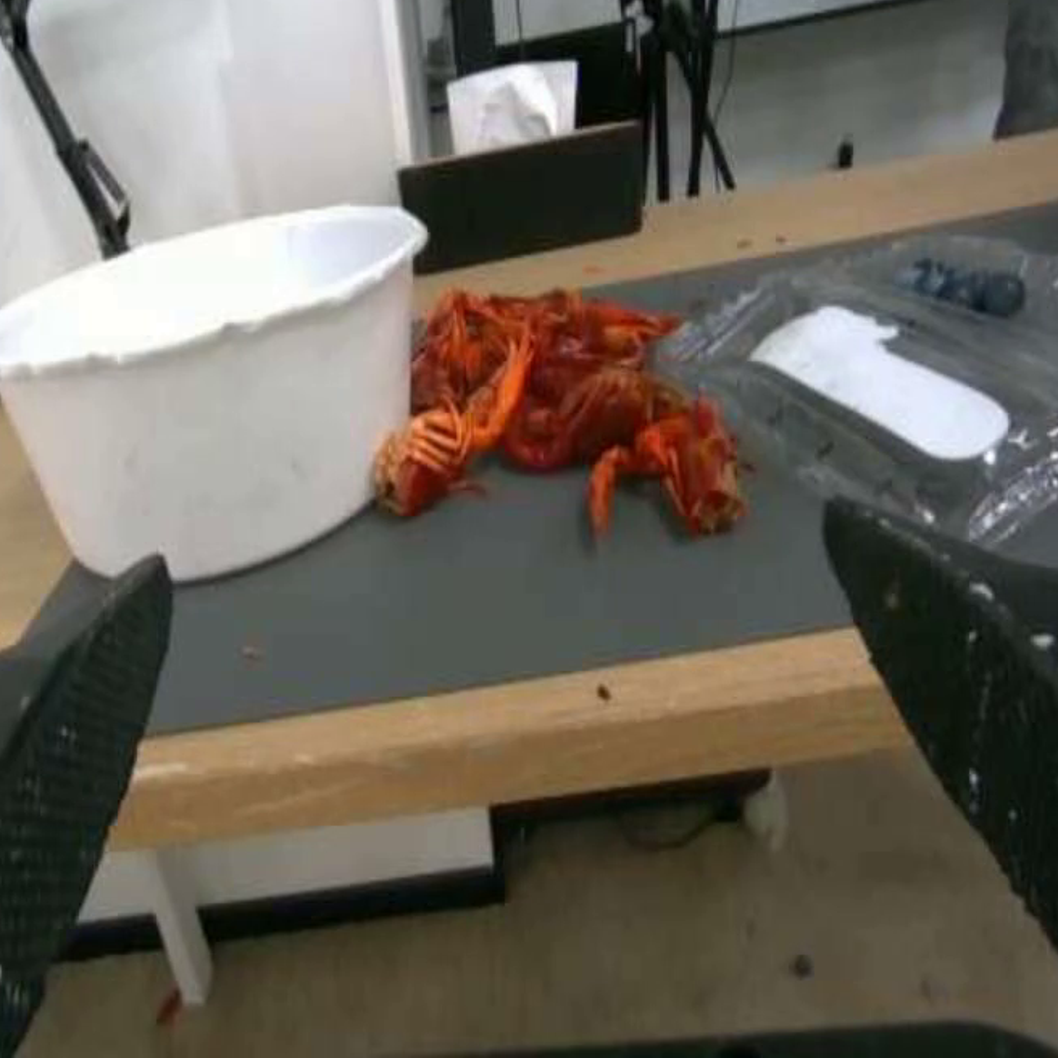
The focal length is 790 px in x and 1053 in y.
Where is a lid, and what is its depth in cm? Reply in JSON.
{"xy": [887, 383], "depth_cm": 34.6}
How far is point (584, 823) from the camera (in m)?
1.258
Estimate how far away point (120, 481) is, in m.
0.345
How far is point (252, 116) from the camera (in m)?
0.873
